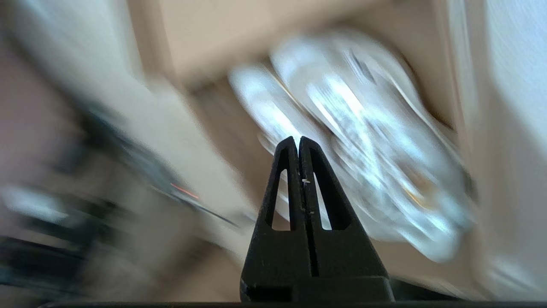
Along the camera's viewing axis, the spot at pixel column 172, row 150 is 807 millimeters out.
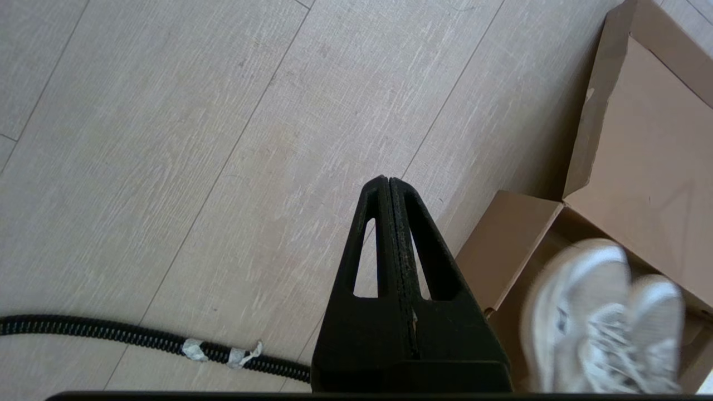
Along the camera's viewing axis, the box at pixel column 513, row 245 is 420 millimeters out.
